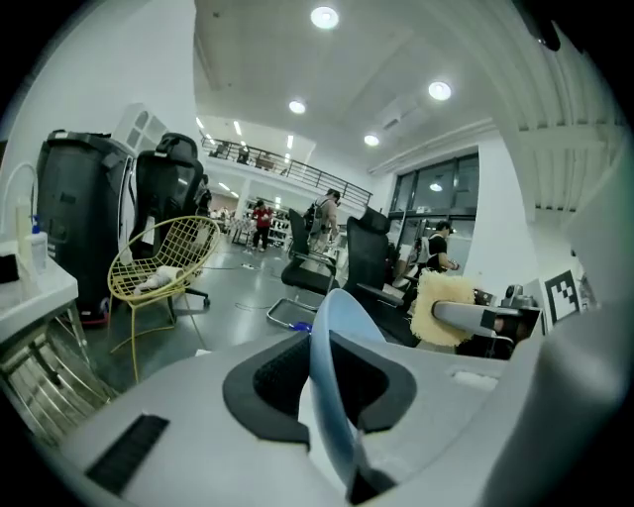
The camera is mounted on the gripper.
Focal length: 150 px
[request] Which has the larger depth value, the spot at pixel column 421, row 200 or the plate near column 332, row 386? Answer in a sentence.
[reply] The spot at pixel column 421, row 200, it's more distant.
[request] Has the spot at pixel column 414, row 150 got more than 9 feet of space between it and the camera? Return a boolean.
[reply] True
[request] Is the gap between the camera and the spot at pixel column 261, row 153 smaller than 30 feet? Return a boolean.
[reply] True
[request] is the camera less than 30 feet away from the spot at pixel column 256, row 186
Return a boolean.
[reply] True
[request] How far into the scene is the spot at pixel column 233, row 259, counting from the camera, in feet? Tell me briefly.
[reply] Depth: 8.5 feet.
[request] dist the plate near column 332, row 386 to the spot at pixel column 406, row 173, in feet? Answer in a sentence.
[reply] The distance is about 22.7 feet.
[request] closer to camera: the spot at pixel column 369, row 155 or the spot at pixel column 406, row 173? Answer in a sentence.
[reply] It looks like the spot at pixel column 406, row 173 is nearer.
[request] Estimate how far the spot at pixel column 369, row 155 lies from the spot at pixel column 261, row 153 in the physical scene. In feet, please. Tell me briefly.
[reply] ~15.3 feet
